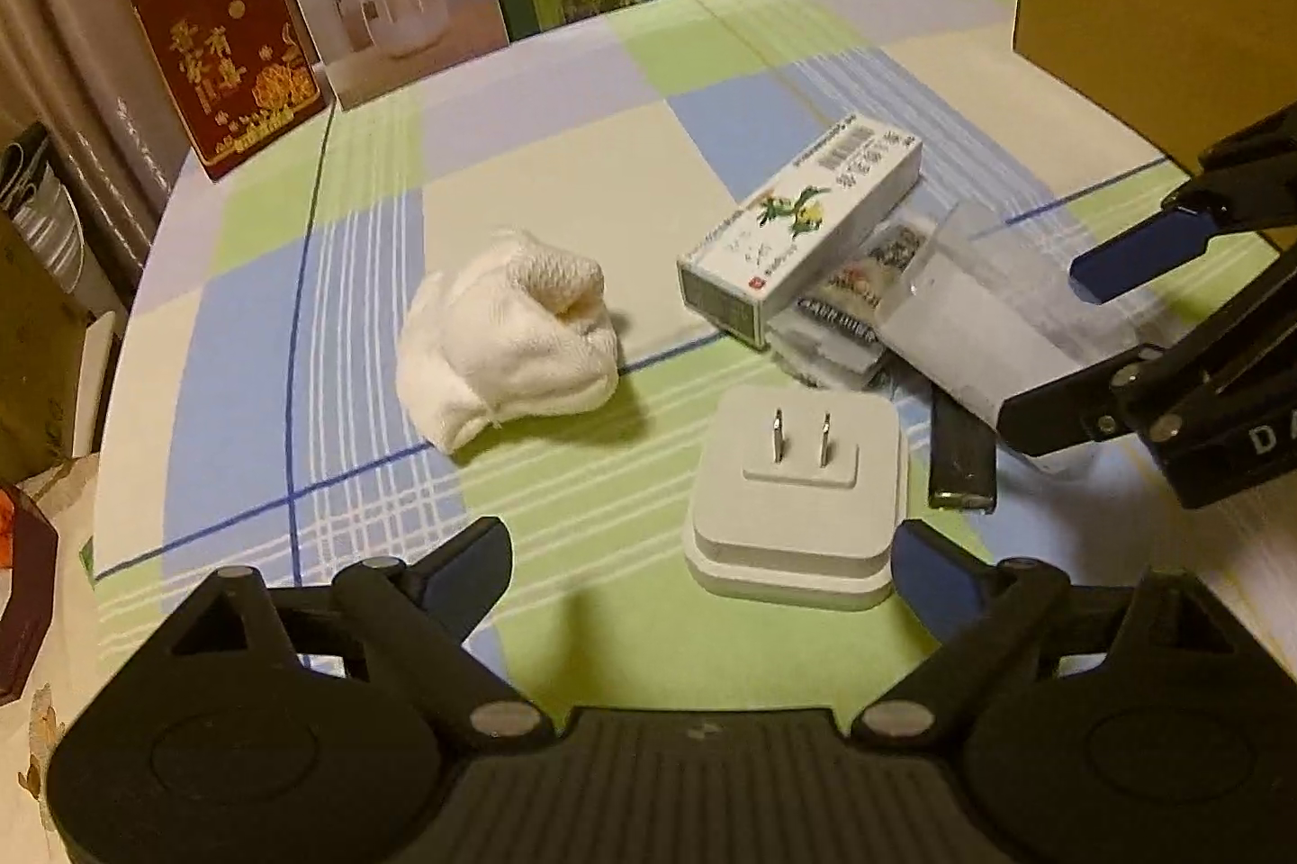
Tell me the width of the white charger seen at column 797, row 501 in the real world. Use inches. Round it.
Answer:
2 inches.
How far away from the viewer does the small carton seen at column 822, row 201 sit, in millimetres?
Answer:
257 millimetres.
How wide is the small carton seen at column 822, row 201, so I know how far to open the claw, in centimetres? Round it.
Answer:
4 centimetres.
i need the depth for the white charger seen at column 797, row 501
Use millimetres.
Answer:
179 millimetres.
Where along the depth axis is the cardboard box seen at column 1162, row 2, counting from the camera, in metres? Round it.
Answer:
0.25 metres.
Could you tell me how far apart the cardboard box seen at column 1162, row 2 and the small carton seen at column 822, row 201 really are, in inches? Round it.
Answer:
9 inches.
